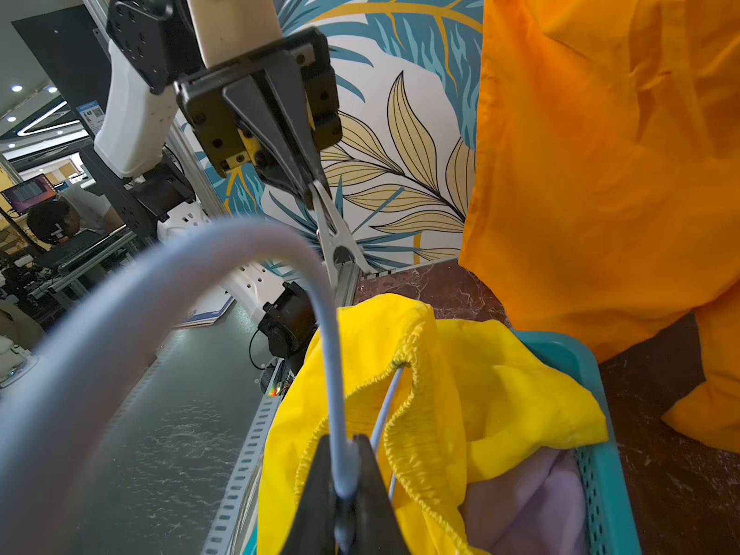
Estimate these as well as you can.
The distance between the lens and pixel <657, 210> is 324 mm.
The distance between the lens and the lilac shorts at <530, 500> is 261 mm.
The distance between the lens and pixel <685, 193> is 298 mm.
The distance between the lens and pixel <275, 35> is 190 mm.
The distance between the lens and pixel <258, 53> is 184 mm.
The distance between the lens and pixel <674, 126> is 279 mm.
